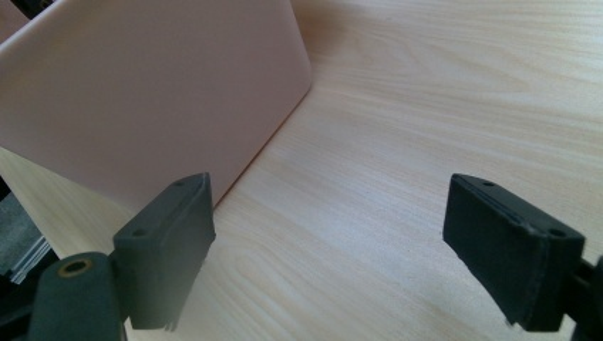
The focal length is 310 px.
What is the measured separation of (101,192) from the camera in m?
0.14

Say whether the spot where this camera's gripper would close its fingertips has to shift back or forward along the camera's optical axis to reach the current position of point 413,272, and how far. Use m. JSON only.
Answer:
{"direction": "forward", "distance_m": 0.040}

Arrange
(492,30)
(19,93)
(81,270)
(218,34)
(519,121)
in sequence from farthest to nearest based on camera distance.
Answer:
(492,30), (519,121), (218,34), (19,93), (81,270)

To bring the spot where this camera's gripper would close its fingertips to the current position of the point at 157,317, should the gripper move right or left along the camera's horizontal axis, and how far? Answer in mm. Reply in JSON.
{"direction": "left", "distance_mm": 41}

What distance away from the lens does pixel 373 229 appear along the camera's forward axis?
0.554 feet

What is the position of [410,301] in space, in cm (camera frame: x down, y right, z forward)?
(6.3, 5.2, 14.6)

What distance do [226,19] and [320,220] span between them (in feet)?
0.39

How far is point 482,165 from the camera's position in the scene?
6.55 inches

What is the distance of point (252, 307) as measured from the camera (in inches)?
6.64

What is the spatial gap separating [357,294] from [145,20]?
15.5 cm

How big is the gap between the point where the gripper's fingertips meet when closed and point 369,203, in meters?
0.07

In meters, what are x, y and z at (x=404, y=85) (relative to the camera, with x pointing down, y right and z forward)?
(-0.057, 0.070, 0.209)

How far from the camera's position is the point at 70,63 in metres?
0.11

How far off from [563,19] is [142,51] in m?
0.24

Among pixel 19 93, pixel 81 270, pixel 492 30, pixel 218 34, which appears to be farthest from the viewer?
pixel 492 30

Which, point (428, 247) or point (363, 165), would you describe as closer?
point (428, 247)

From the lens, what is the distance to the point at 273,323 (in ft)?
0.53

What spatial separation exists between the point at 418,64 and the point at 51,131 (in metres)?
0.21

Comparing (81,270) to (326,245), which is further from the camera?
(326,245)

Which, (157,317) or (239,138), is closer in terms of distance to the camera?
(157,317)

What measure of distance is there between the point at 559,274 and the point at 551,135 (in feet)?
0.42

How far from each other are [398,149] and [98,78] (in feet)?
0.51

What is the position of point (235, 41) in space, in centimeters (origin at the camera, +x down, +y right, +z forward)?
(-6.6, -3.4, 15.8)

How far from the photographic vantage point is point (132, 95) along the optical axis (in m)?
0.13

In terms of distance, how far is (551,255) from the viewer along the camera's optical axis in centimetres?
6.5

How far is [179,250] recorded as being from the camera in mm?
75

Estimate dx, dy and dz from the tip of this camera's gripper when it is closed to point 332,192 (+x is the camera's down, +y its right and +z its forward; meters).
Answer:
(0.007, 0.010, 0.075)
